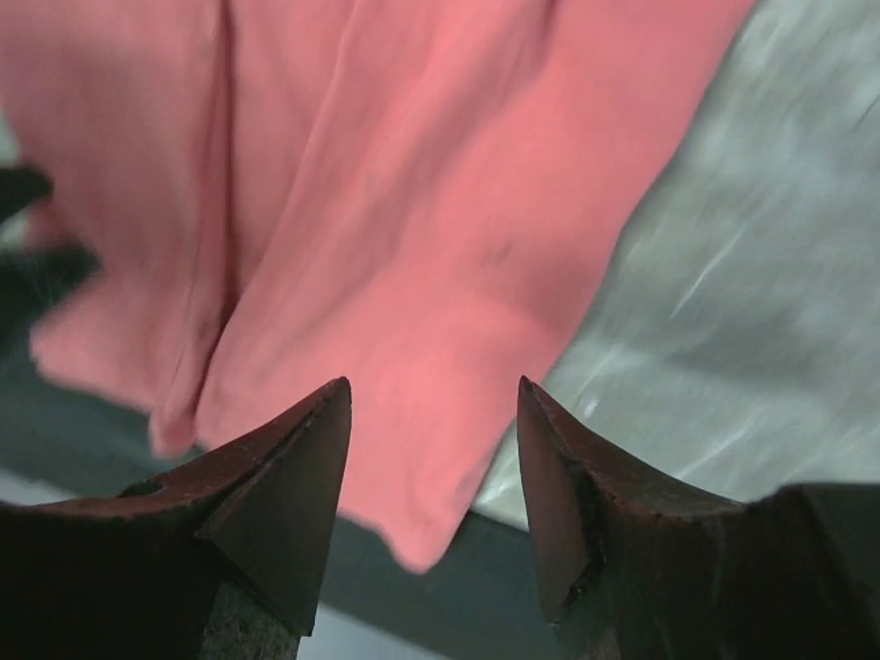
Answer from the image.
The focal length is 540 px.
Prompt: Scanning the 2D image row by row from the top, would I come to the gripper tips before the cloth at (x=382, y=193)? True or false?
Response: False.

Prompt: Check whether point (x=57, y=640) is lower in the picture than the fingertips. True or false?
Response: True.

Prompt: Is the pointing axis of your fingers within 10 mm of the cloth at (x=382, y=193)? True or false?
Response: False.

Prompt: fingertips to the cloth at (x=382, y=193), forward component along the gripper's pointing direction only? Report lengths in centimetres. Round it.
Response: 8 cm.

